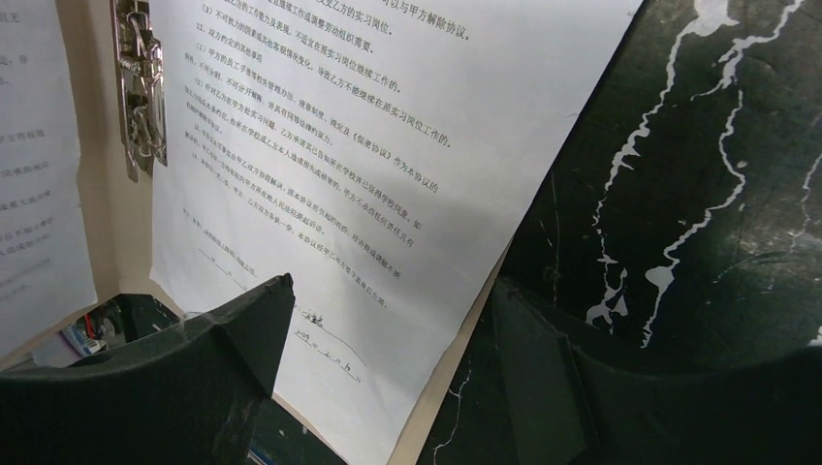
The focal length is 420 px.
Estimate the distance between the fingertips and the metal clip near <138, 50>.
That's about 0.20 meters.
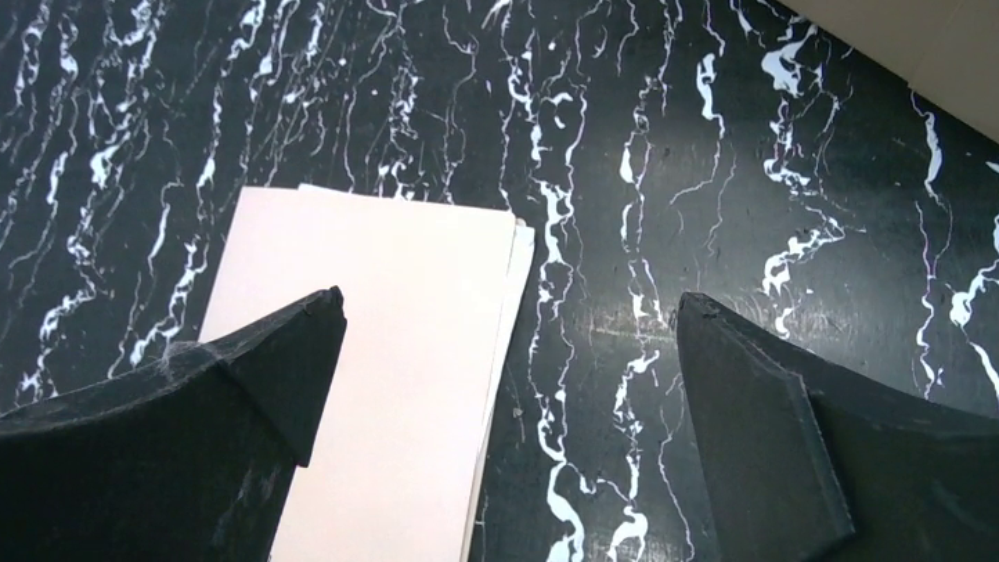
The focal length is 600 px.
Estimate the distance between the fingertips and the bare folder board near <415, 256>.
That's about 0.31 meters.
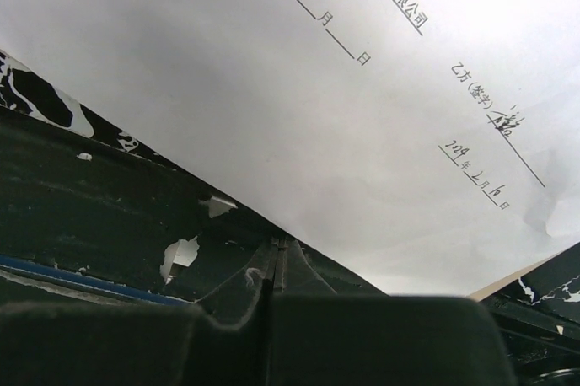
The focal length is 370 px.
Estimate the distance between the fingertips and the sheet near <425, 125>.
That's about 0.07 meters.
